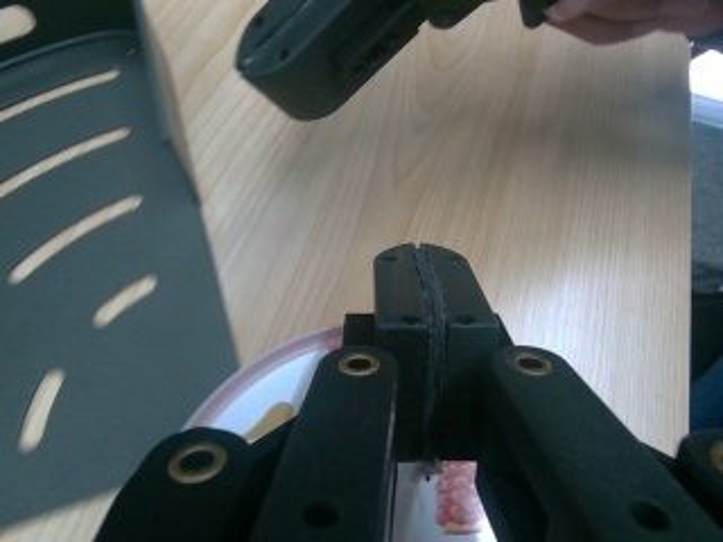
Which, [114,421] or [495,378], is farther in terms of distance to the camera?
[114,421]

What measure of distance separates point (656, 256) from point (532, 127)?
0.081 metres

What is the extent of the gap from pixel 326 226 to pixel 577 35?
0.115m

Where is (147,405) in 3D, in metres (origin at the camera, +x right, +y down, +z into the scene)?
(-0.073, 0.046, 0.169)

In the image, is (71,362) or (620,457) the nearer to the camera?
(620,457)

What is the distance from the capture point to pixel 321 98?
0.403 feet

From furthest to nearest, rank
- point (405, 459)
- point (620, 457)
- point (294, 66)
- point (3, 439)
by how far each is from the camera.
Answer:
1. point (3, 439)
2. point (294, 66)
3. point (405, 459)
4. point (620, 457)

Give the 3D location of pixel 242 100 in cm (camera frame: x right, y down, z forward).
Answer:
(-5.7, -8.2, 23.7)

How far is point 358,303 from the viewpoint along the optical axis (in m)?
0.189

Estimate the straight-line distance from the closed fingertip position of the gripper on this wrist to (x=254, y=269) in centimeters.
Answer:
9.8

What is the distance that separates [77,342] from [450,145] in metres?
0.173

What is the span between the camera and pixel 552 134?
0.756 feet

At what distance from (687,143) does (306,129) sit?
18.2cm

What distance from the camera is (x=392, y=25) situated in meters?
0.114

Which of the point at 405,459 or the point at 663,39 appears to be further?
the point at 663,39

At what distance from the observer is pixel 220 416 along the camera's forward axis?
85 millimetres

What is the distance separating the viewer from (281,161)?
220 mm

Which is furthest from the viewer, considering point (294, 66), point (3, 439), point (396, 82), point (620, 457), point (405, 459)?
point (396, 82)

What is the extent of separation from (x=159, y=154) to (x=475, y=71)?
0.160 meters

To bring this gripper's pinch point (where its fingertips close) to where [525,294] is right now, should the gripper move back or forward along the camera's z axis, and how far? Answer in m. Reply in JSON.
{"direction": "forward", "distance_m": 0.078}

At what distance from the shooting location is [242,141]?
22.6 cm

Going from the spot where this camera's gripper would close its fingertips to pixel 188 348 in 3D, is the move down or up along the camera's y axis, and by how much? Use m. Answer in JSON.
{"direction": "down", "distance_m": 0.021}

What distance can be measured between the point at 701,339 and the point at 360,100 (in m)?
0.204

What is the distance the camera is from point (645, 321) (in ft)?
0.612

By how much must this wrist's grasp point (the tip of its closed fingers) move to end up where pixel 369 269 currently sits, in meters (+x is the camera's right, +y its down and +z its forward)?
(-0.009, -0.008, 0.082)

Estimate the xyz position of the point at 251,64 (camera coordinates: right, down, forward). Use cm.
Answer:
(-2.5, -4.8, 11.4)

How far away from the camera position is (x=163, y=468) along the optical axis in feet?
0.180
